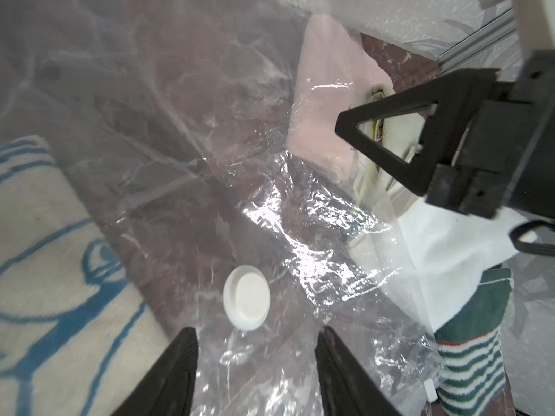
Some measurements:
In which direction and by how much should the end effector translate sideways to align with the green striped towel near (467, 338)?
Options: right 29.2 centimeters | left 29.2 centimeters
right 29.2 centimeters

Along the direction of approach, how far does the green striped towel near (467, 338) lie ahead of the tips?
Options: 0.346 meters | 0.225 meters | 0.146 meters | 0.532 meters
0.146 meters

